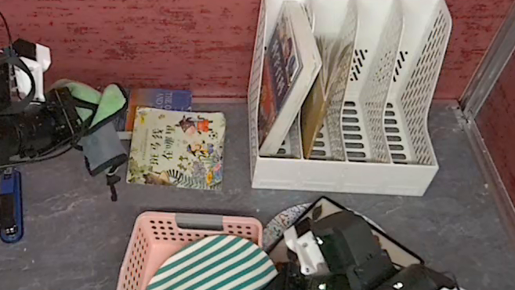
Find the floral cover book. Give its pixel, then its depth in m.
(169, 147), 1.130 m
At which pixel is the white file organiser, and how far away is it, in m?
(346, 91), 1.047 m
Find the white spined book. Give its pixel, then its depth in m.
(294, 65), 0.951 m
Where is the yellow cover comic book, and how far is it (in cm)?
(326, 95), 92.1 cm
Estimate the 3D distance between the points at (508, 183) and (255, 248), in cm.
62.2
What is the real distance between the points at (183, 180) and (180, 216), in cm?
17.1
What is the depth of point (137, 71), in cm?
120.7
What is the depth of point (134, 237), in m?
0.93
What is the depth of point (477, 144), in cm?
123.2
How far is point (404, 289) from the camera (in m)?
0.61
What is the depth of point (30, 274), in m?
0.97
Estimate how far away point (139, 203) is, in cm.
106.2
